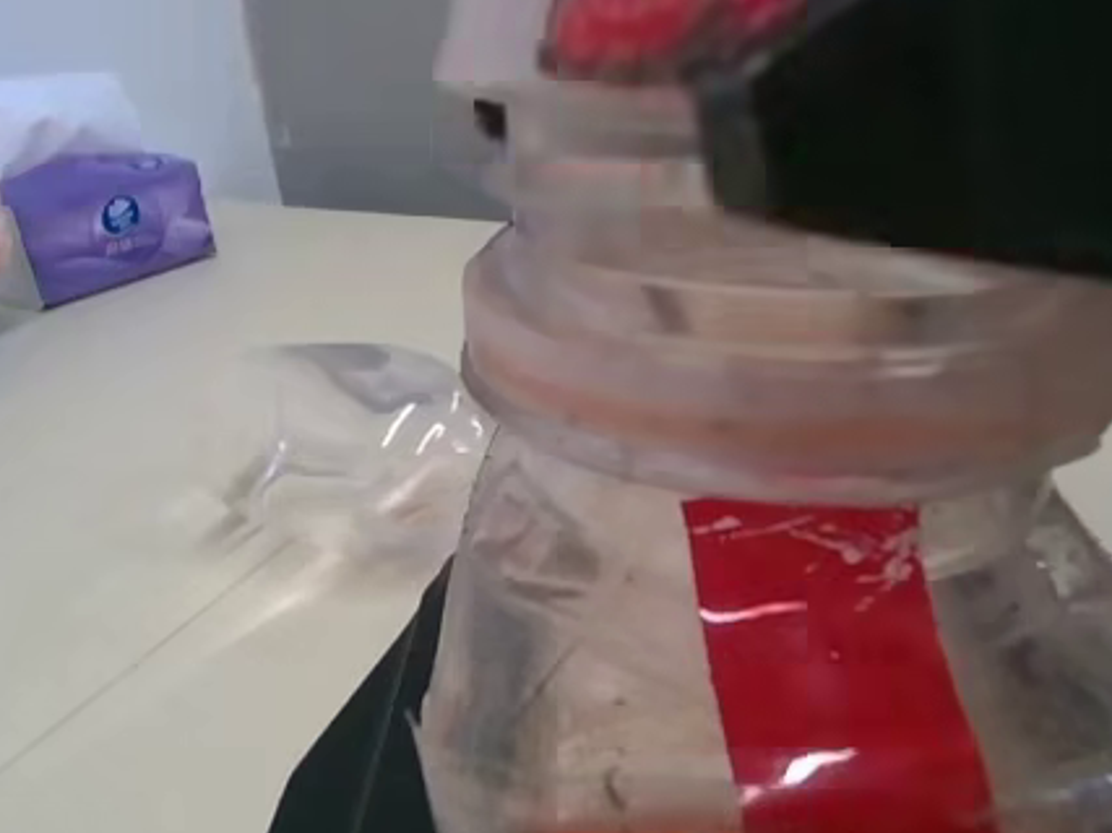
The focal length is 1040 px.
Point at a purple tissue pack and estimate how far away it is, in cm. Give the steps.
Position in the image: (105, 222)
Edges: (62, 156), (104, 291)
Apparent size = √((104 - 62)² + (291 - 156)²) = 141 px
Physical size ≈ 8.4 cm
Distance = focal length · physical size / apparent size = 1040 · 8.4 / 141 = 62.0 cm
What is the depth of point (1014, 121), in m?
0.06
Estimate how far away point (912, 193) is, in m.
0.06
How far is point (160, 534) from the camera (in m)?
0.36
